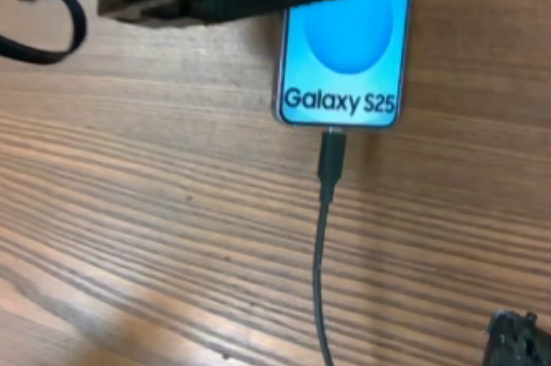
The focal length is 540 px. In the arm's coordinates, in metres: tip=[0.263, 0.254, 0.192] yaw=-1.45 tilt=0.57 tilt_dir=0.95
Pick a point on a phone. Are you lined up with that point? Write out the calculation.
Phone: at (340, 75)
Where the gripper would land: (395, 188)
Gap right in the picture ≈ -0.022 m
Gap up in the picture ≈ 0.056 m
Picture right, in the arm's axes = (cos(yaw), sin(yaw)) = (cos(-1.45), sin(-1.45)) = (0.121, -0.993)
Picture up, in the arm's axes = (-sin(yaw), cos(yaw)) = (0.993, 0.121)
Move = gap right × picture right + gap up × picture up = -0.022 × (0.121, -0.993) + 0.056 × (0.993, 0.121) = (0.053, 0.029) m
Goal = tip + move = (0.263, 0.254) + (0.053, 0.029) = (0.316, 0.283) m
Distance to move = √(0.053² + 0.029²) = 0.060 m
Lined up (within 0.02 m)? 0.060 ≥ 0.02, so no
